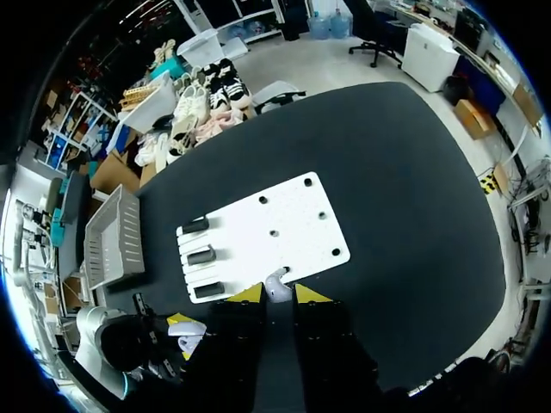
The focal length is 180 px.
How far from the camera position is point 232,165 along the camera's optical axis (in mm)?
351

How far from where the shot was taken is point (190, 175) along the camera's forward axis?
1.232 feet

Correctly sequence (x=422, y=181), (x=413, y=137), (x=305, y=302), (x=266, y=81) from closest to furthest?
1. (x=305, y=302)
2. (x=422, y=181)
3. (x=413, y=137)
4. (x=266, y=81)

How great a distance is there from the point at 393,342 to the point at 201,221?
39.9 cm

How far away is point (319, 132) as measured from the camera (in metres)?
0.325

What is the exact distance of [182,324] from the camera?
0.443 ft

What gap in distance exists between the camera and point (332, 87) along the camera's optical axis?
1.300 meters

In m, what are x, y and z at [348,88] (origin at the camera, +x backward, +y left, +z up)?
(-0.341, -0.169, 0.314)

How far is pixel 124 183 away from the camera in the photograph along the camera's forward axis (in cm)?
108.9

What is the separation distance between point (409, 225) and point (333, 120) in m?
0.252

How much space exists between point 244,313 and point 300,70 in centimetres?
211.4

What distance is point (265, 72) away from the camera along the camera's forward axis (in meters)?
1.555

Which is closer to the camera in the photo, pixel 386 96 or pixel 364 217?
pixel 364 217

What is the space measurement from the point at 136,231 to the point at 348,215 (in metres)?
0.492

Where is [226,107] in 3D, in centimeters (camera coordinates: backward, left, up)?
(-70.7, 24.2, 50.5)

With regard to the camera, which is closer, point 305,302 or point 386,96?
point 305,302

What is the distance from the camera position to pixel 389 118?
299 millimetres

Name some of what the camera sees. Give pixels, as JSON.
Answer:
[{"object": "tiny earbud", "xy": [275, 285]}]
